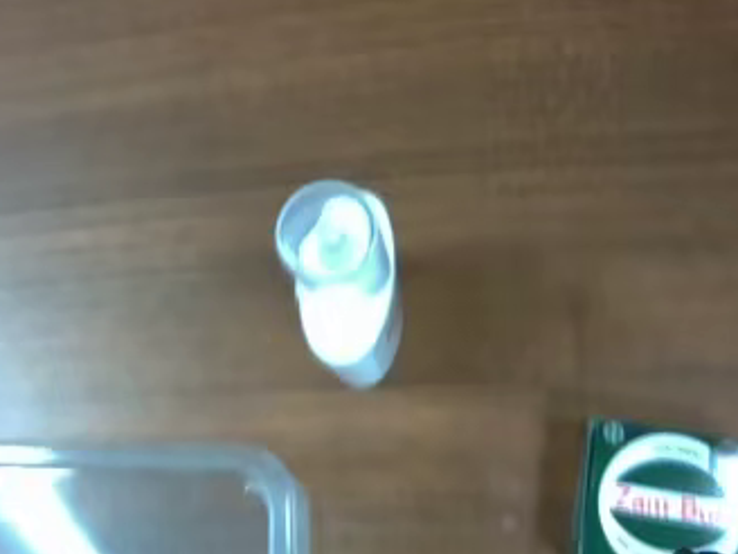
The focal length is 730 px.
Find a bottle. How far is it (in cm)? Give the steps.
Location: (331, 228)
Edges: (297, 298), (394, 268)
Apparent span = √((394 - 297)² + (298 - 268)²) = 102 px
Real span ≈ 3.2 cm
Depth = focal length · real span / apparent span = 730 · 3.2 / 102 = 22.9 cm
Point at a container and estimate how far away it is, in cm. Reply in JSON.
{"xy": [131, 548], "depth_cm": 33.6}
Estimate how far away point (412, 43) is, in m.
0.37
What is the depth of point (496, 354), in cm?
33.1
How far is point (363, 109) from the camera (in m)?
0.36
